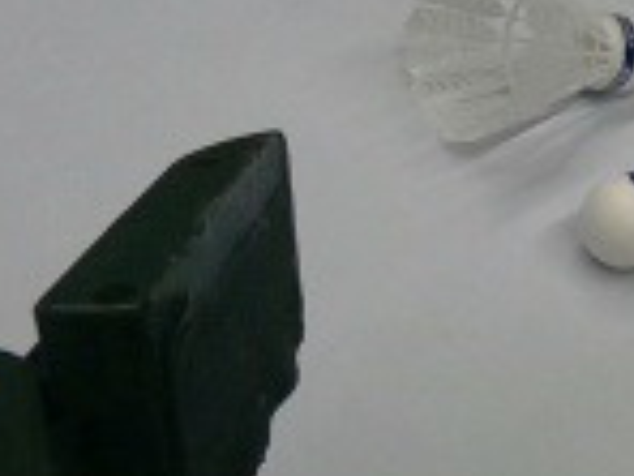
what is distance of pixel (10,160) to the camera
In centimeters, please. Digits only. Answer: 27.9
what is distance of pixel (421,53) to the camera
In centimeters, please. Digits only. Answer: 30.6
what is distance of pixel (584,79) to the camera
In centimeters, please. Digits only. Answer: 28.7
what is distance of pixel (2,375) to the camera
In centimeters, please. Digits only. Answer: 7.9
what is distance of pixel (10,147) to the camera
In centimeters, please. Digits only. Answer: 28.3
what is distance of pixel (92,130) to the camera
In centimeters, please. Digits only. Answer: 28.9
